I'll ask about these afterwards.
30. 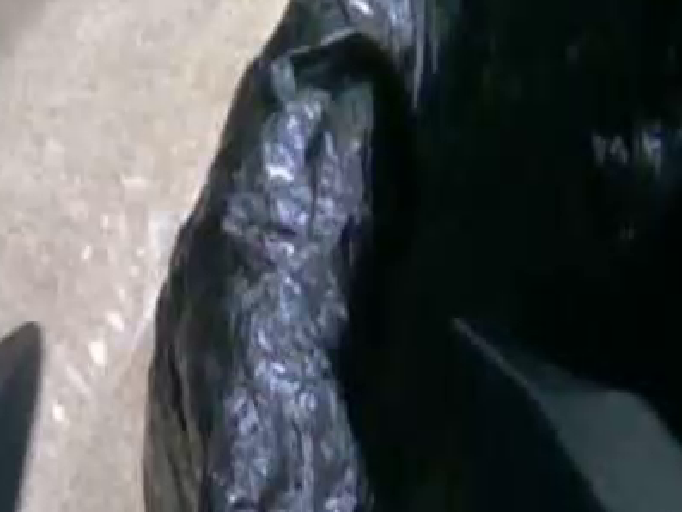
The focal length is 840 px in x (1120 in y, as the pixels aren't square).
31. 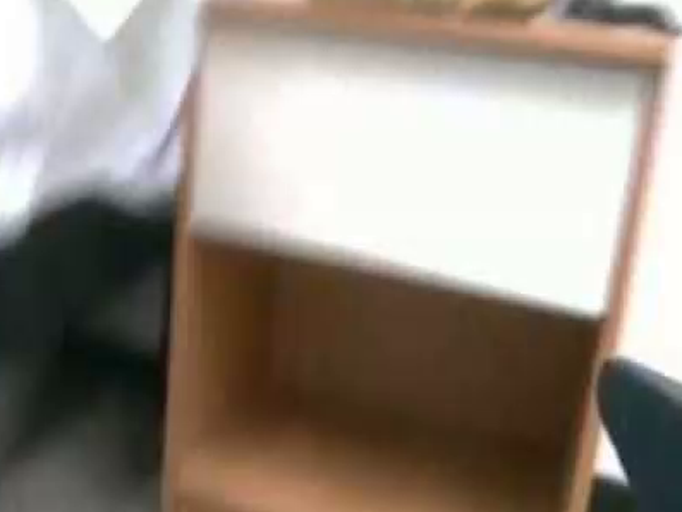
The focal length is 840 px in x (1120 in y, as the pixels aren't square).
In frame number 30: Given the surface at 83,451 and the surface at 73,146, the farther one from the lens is the surface at 73,146.
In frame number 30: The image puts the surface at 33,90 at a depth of 42.4 cm.
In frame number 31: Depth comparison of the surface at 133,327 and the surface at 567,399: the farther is the surface at 133,327.
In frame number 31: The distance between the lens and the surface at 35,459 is 96.1 cm.
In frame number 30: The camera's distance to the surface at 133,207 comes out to 40.7 cm.
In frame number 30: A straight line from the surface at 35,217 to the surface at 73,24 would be 9.8 cm long.
